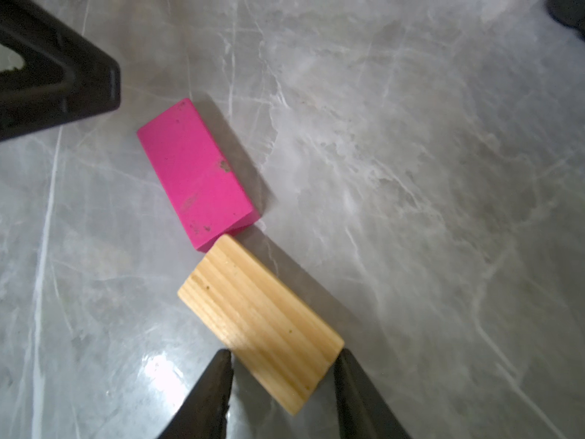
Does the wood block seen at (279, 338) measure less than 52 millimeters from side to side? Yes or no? yes
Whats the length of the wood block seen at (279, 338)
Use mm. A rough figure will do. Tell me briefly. 59 millimeters or so.
